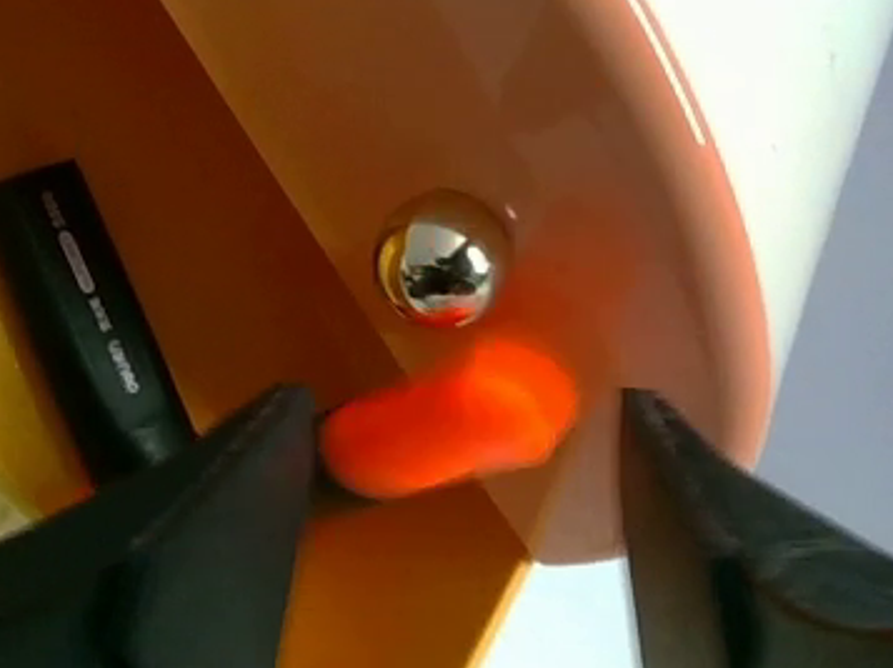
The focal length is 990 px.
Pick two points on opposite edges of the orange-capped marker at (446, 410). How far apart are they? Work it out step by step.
Physical span: about 2.2 cm
Edges: (437, 370), (464, 480)
Span in pixels = sqrt((464 - 437)^2 + (480 - 370)^2) = 113 px
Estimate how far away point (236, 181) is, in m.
0.251
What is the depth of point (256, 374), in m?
0.258
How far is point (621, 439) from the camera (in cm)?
14.5
